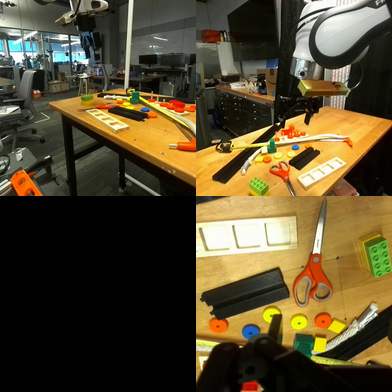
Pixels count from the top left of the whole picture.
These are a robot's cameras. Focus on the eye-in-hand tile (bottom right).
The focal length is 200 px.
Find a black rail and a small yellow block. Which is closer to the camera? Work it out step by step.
Black rail: at (246, 294), depth ≈ 38.4 cm
Small yellow block: at (319, 344), depth ≈ 46.1 cm
Compare the depths: 38.4 < 46.1
Answer: black rail
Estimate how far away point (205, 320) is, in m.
0.416
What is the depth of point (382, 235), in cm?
36.3
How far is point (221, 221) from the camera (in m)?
0.314
